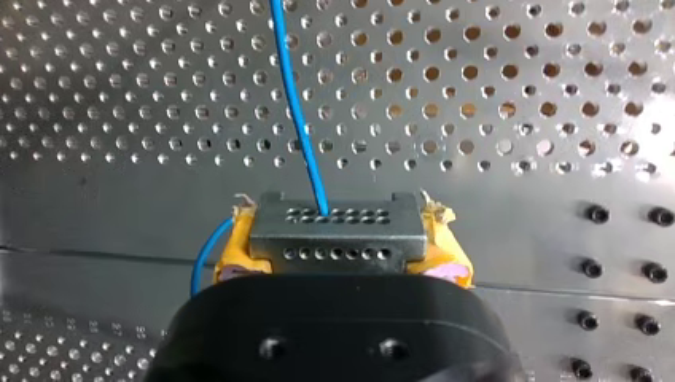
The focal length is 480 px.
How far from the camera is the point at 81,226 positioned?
337 mm

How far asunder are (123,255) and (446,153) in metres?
0.229

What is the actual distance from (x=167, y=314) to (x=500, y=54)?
0.884 feet

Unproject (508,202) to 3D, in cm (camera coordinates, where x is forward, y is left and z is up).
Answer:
(26.5, -9.6, -0.4)

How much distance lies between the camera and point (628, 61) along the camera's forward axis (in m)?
0.238

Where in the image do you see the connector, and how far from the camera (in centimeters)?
(335, 231), 11.5 centimeters

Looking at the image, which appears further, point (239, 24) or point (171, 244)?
point (171, 244)

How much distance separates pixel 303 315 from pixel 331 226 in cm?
4.0

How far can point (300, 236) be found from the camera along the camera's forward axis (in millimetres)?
114

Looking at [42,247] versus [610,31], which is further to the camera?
[42,247]

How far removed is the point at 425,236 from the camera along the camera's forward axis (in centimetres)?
11.4

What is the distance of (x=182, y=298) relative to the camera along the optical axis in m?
0.328

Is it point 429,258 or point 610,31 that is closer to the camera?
point 429,258

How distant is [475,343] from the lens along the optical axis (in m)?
0.076

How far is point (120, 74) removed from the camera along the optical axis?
1.004 ft

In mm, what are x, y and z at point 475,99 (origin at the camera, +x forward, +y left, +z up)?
(258, -75, 53)

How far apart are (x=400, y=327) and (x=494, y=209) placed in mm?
206

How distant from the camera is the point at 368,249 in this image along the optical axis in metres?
0.115
